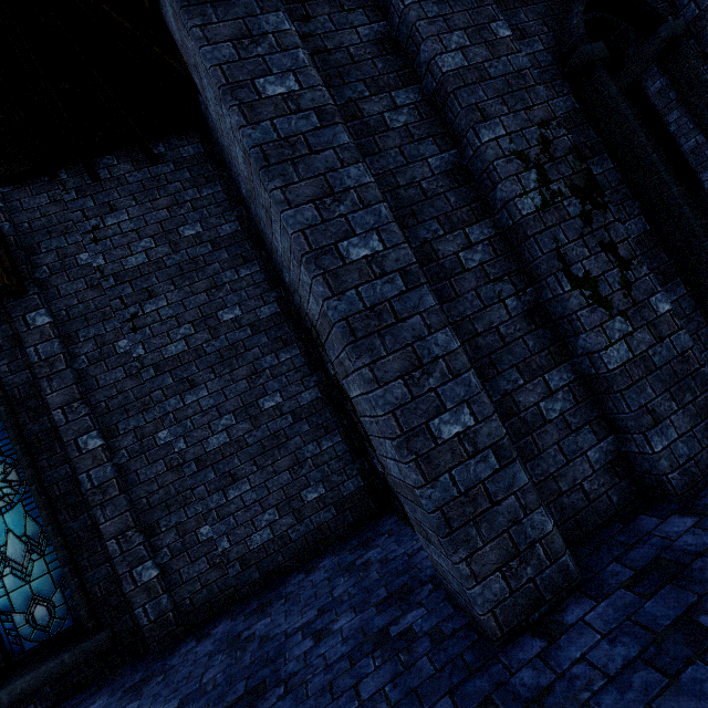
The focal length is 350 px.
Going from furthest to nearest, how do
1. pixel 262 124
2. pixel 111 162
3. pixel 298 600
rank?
pixel 111 162 > pixel 298 600 > pixel 262 124

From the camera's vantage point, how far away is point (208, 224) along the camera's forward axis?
5883 mm

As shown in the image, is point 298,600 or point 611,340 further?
point 298,600

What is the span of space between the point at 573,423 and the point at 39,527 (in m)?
7.00

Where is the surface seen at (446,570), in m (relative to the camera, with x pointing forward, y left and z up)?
(2.73, -0.71, -1.67)

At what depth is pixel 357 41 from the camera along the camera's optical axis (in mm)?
3408

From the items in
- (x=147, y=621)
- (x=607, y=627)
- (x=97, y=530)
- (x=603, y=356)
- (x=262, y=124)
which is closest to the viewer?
(x=607, y=627)

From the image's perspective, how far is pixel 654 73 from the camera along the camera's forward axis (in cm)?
411

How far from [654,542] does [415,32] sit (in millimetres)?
4669

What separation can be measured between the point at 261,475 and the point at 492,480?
3.78m

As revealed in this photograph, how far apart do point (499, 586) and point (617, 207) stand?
12.3 feet

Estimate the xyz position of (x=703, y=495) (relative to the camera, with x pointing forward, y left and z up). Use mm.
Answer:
(2805, -2765, -1117)

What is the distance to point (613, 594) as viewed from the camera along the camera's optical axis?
2.35m

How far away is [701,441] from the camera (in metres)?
2.97

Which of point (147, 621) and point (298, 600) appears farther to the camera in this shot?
point (147, 621)

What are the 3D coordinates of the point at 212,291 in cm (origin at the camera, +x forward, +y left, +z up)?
(570, 227, 101)

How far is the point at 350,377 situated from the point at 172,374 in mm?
3672

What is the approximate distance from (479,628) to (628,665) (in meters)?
0.93

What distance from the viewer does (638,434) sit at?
2.92 m

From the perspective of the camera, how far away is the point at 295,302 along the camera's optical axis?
18.1 feet

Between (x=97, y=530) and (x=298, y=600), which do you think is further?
(x=97, y=530)

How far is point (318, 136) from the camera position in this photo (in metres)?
2.81

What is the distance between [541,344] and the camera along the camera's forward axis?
10.5ft
